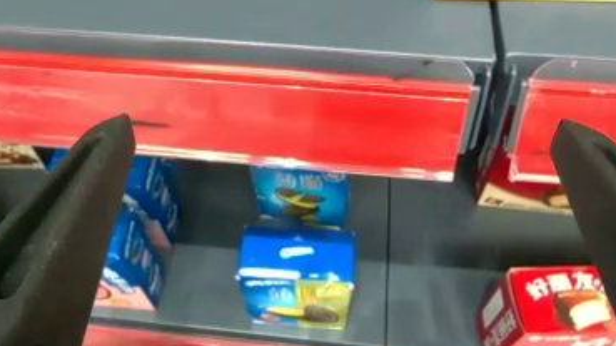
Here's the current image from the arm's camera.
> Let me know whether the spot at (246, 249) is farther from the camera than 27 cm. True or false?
true
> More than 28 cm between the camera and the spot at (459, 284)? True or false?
true
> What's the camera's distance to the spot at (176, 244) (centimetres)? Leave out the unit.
58.8
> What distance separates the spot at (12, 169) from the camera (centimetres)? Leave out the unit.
61.4
